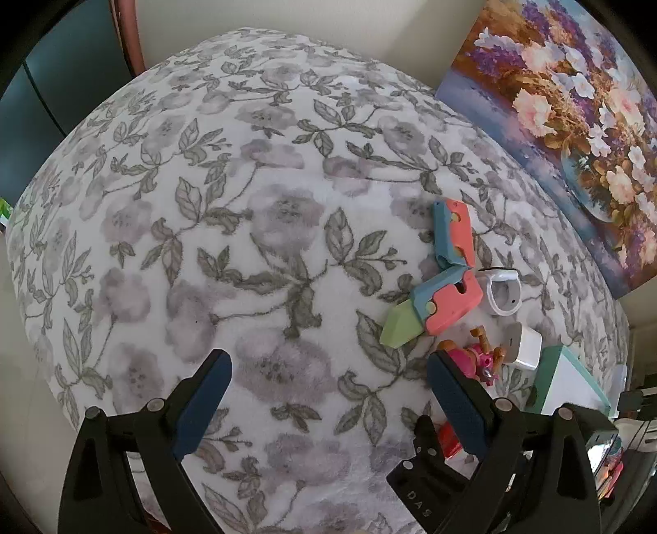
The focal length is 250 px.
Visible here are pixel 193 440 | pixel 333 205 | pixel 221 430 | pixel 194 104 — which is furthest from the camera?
pixel 194 104

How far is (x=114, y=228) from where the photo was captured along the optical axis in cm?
18.2

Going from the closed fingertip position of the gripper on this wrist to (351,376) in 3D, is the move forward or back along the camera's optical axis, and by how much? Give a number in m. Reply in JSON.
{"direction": "forward", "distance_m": 0.050}

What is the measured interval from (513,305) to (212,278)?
0.28 metres

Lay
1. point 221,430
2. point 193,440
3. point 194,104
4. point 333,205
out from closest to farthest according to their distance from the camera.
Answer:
1. point 193,440
2. point 221,430
3. point 333,205
4. point 194,104

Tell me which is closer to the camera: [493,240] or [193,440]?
[193,440]

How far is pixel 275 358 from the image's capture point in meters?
0.18

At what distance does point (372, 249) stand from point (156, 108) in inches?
14.15

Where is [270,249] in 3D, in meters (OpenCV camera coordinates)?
(-0.046, -0.026, 0.199)

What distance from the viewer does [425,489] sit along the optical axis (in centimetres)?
10.9

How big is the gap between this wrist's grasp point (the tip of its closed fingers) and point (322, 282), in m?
0.08

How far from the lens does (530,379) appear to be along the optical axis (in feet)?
0.66

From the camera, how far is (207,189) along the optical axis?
0.21 metres

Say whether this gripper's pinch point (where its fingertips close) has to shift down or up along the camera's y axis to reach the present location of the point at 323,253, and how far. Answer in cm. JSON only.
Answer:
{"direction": "up", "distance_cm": 5.8}

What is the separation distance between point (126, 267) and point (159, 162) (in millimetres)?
124

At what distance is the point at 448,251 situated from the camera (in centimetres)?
20.3

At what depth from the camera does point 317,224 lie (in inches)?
8.28

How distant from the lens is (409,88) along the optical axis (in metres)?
0.31

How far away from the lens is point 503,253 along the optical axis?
0.770 feet

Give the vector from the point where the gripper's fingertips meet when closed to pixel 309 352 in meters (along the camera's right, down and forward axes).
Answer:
(-0.013, 0.017, 0.051)

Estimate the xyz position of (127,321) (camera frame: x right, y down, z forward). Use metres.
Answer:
(-0.170, 0.033, 0.163)

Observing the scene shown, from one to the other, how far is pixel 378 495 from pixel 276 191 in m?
0.28

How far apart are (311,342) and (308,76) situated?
0.36 metres

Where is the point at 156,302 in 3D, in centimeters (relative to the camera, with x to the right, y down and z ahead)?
(-14.0, 1.7, 17.2)

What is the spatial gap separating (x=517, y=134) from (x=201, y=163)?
1.495ft

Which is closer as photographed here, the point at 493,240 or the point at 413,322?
the point at 413,322
